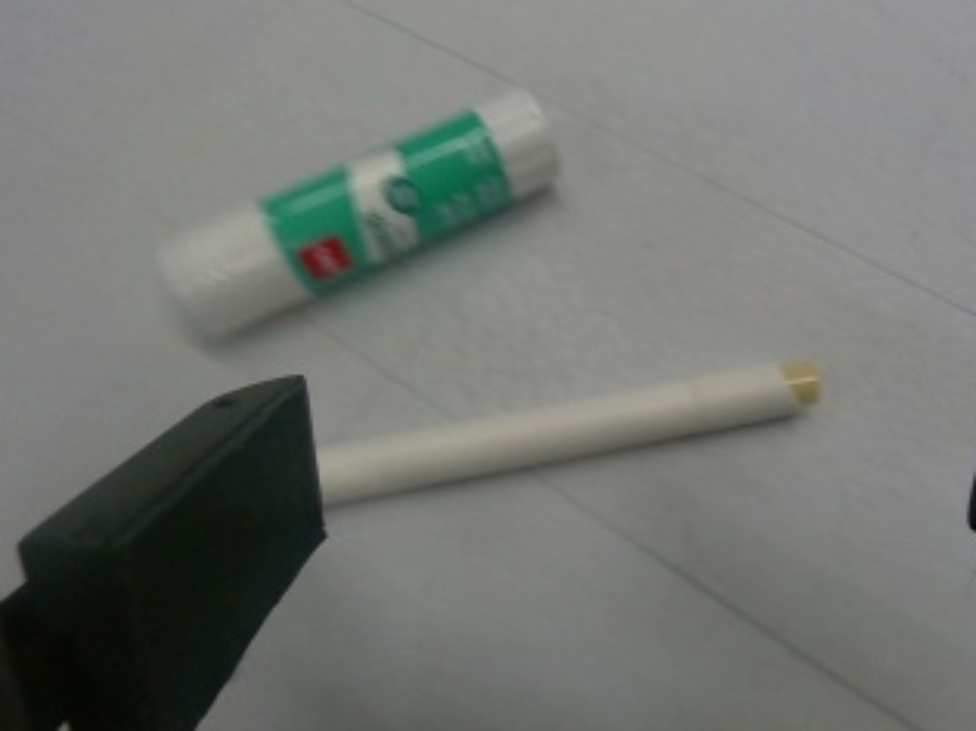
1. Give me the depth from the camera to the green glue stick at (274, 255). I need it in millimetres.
159 millimetres
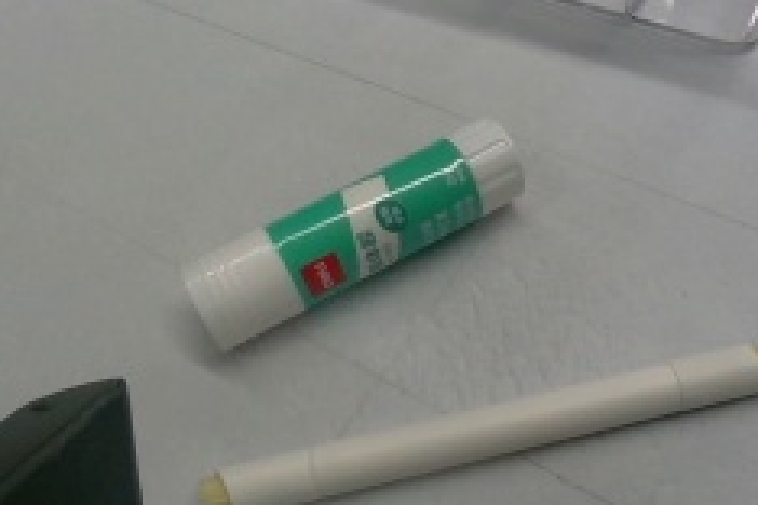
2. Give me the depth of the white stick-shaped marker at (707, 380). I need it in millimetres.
171 millimetres
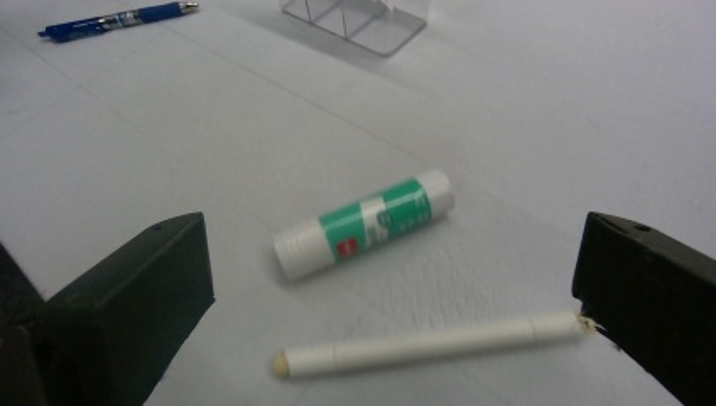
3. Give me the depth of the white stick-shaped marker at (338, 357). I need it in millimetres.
168 millimetres
